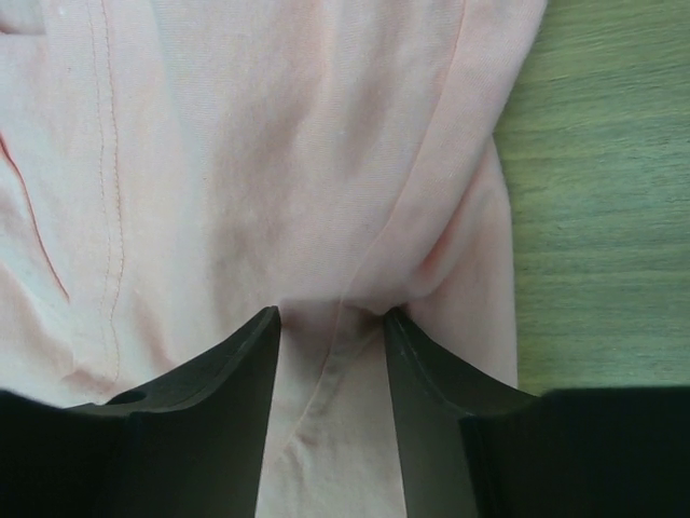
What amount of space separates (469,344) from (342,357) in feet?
0.147

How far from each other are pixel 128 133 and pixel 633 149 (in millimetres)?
176

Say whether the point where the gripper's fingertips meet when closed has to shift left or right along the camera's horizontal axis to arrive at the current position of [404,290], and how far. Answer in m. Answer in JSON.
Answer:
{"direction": "right", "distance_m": 0.025}

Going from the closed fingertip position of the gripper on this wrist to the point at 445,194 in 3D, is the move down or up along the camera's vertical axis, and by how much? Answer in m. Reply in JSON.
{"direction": "up", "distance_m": 0.040}

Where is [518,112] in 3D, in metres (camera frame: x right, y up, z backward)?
(0.051, 0.045, -0.127)

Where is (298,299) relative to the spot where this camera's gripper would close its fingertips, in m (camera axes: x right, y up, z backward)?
(-0.012, 0.006, -0.002)

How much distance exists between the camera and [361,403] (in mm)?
157

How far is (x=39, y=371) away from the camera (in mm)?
212

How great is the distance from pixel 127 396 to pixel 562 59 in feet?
0.456

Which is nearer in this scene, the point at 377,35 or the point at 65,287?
the point at 377,35

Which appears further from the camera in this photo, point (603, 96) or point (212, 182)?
point (212, 182)

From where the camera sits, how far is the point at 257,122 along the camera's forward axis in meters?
0.144

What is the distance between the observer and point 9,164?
0.622 feet

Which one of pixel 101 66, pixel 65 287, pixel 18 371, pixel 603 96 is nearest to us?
pixel 603 96

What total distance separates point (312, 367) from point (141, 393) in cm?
8.3

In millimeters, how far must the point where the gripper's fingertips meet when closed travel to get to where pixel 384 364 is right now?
26

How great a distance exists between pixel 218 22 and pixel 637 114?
13.5 centimetres

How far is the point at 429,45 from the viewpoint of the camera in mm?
121

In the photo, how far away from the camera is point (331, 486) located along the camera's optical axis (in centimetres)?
16.6

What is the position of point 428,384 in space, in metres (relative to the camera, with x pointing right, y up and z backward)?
(0.015, -0.024, -0.081)

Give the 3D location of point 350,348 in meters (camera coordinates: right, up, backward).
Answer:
(0.001, -0.031, -0.151)

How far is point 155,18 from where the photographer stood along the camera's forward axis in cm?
15.1

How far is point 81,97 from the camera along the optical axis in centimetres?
17.0

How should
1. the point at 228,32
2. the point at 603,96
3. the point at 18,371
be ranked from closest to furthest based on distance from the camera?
the point at 603,96
the point at 228,32
the point at 18,371

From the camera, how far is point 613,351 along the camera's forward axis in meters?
0.131

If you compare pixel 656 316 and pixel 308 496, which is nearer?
pixel 656 316

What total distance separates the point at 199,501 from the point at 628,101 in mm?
144
